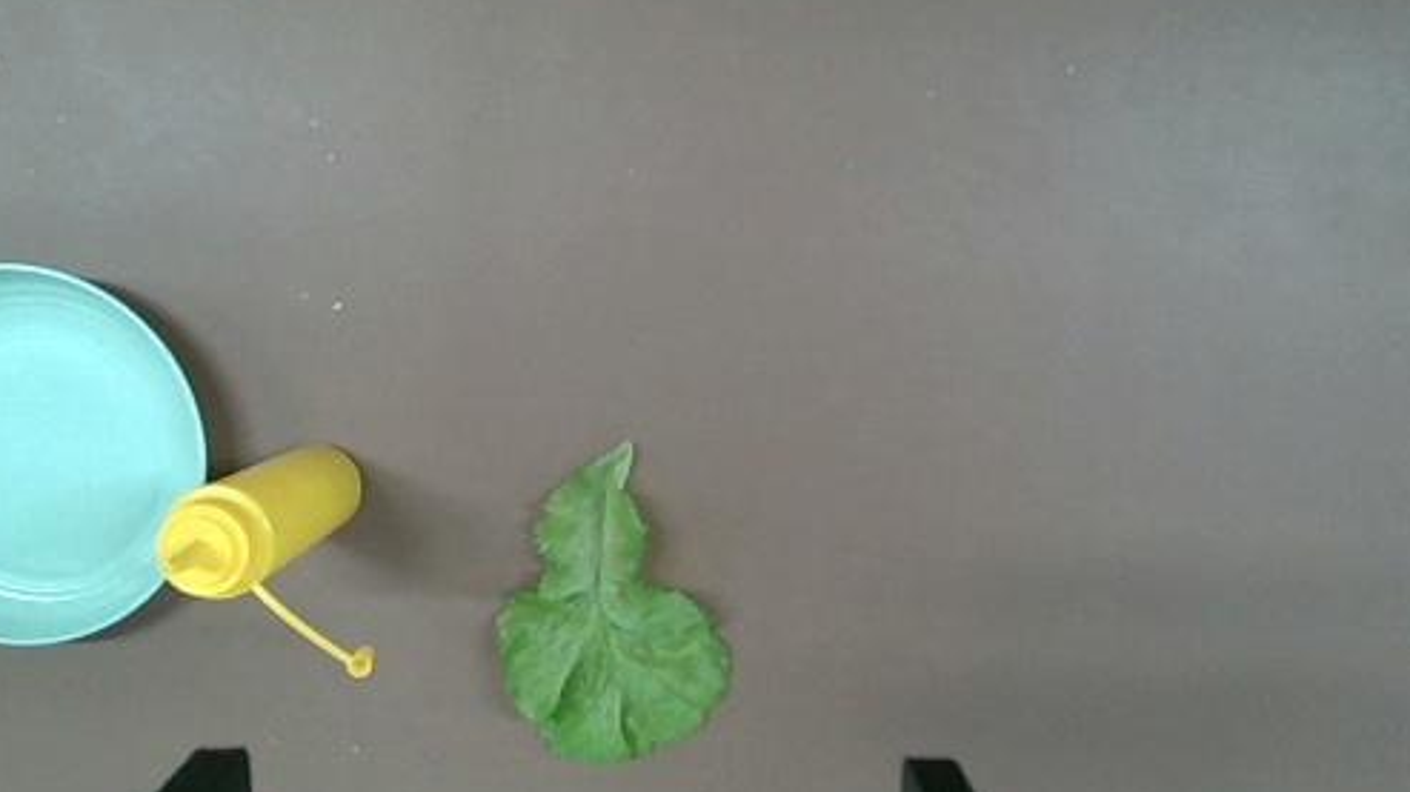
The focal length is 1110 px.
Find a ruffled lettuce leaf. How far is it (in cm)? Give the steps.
Pixel: (613, 633)
Edge pixels: (541, 509), (654, 747)
Apparent size = √((654 − 541)² + (747 − 509)²) = 263 px
Physical size ≈ 14.4 cm
Depth = focal length × physical size ÷ apparent size = 1110 × 14.4 ÷ 263 = 60.8 cm
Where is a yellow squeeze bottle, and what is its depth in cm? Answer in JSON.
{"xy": [261, 521], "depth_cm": 45.3}
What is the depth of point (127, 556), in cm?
58.2
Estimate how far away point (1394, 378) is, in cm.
58.2
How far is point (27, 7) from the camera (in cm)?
56.9
